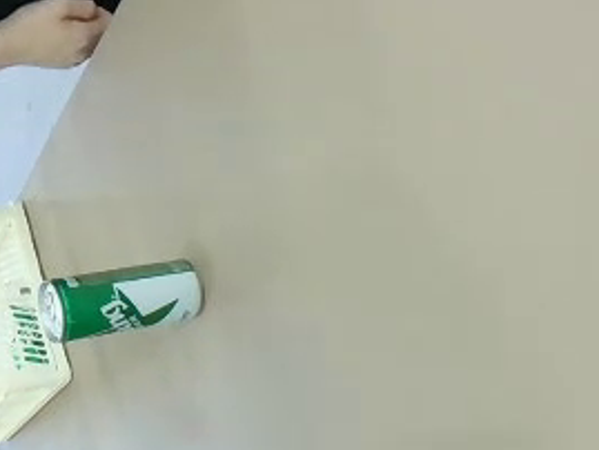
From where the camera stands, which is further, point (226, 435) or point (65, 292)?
point (226, 435)

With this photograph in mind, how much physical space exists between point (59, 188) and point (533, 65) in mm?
665

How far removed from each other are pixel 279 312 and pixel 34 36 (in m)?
0.401

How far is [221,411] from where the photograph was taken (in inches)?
26.60

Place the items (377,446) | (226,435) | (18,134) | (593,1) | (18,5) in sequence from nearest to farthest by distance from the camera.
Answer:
1. (593,1)
2. (377,446)
3. (226,435)
4. (18,5)
5. (18,134)

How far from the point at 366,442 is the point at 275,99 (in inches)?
9.78

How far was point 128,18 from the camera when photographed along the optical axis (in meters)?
0.751

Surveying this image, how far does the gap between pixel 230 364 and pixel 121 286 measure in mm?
111

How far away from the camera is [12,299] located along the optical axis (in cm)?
92.3

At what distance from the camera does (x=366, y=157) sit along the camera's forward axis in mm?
510

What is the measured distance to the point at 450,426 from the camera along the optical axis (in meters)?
0.466

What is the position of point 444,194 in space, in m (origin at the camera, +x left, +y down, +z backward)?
(-0.083, -0.018, -0.460)

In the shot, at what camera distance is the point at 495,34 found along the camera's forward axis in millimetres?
420

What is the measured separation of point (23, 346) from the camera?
909 millimetres

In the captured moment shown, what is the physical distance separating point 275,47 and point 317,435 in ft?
0.921

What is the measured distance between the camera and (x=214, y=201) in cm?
65.2

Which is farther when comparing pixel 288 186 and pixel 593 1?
pixel 288 186

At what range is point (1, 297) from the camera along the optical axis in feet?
3.002

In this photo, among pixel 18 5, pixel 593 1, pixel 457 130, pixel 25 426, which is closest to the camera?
pixel 593 1

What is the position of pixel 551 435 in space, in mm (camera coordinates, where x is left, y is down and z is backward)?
(-137, 108, -409)

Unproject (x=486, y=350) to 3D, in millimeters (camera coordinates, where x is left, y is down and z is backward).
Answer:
(-106, 68, -443)

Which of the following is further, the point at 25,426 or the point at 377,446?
the point at 25,426

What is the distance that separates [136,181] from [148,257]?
7.3 centimetres
